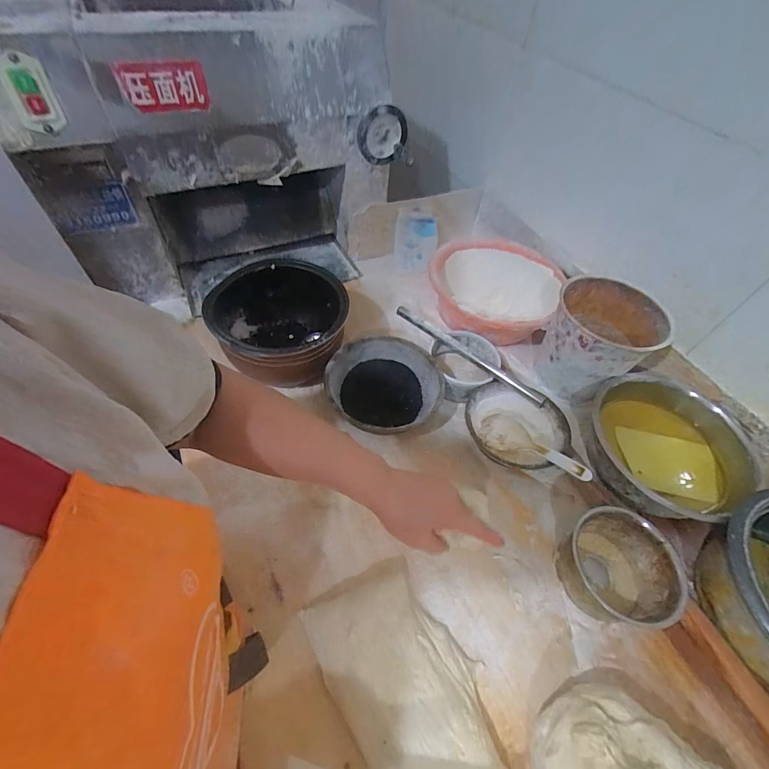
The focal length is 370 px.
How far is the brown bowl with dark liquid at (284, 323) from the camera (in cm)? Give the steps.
Endpoints: (201, 315), (348, 315)
Actual span ~ 26.0 cm
Span in the image = 348 - 201 = 147 px
Depth = focal length * actual span / span in the image = 370 * 26.0 / 147 = 65.4 cm
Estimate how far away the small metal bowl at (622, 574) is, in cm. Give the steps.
Endpoints: (555, 568), (684, 569)
Actual span ~ 16.6 cm
Span in the image = sqrt((684 - 555)**2 + (569 - 568)**2) = 129 px
Depth = focal length * actual span / span in the image = 370 * 16.6 / 129 = 47.6 cm
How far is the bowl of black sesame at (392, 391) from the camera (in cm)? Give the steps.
Endpoints: (324, 384), (445, 384)
Actual span ~ 20.7 cm
Span in the image = 445 - 324 = 121 px
Depth = focal length * actual span / span in the image = 370 * 20.7 / 121 = 63.3 cm
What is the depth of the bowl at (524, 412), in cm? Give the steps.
Endpoints: (466, 426), (569, 426)
Actual span ~ 16.7 cm
Span in the image = 569 - 466 = 103 px
Depth = focal length * actual span / span in the image = 370 * 16.7 / 103 = 60.0 cm
